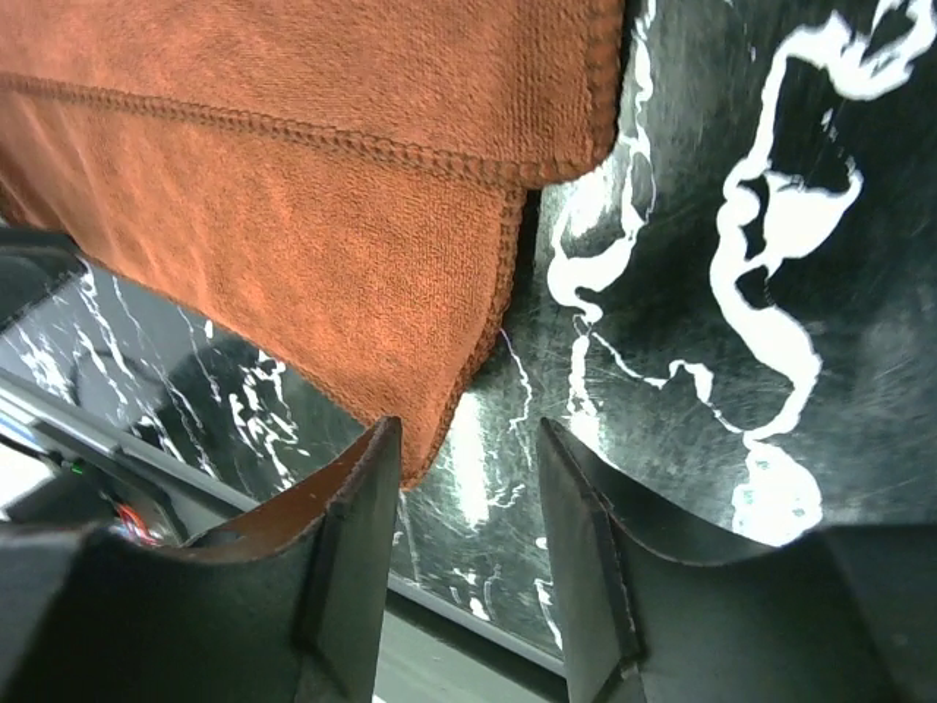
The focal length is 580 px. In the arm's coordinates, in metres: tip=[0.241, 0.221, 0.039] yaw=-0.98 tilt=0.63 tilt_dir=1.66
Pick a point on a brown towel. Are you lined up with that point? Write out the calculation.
Brown towel: at (311, 169)
Where the gripper would land if it went straight down: (523, 375)
Error right in the picture ≈ -0.067 m
Error up in the picture ≈ 0.053 m
Picture right, in the arm's axes = (cos(yaw), sin(yaw)) = (cos(-0.98), sin(-0.98)) = (0.557, -0.830)
Picture up, in the arm's axes = (-sin(yaw), cos(yaw)) = (0.830, 0.557)
Move = error right * picture right + error up * picture up = -0.067 * (0.557, -0.830) + 0.053 * (0.830, 0.557) = (0.007, 0.085) m
Target = tip + move = (0.241, 0.221) + (0.007, 0.085) = (0.248, 0.306) m
Length of the move = sqrt(0.007^2 + 0.085^2) = 0.085 m
Lined up (within 0.02 m)? 0.085 >= 0.02, so no
